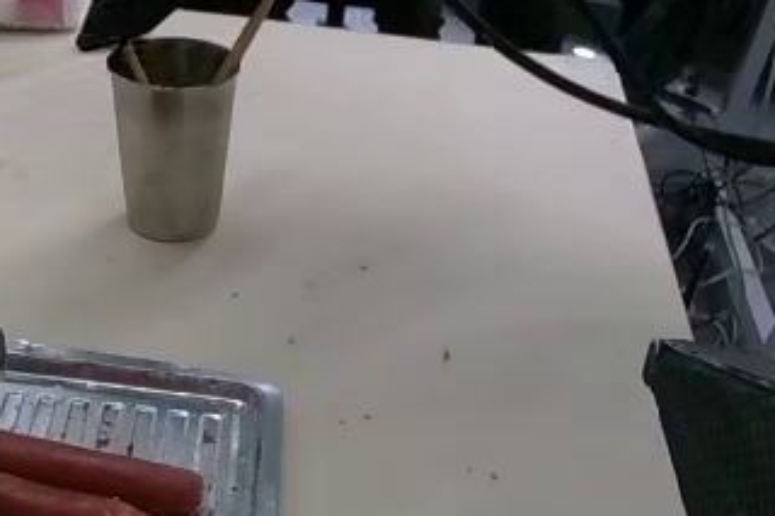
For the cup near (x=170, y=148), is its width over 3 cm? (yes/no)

yes

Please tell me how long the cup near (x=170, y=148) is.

9.3 cm

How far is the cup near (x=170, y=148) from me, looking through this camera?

42.5 cm

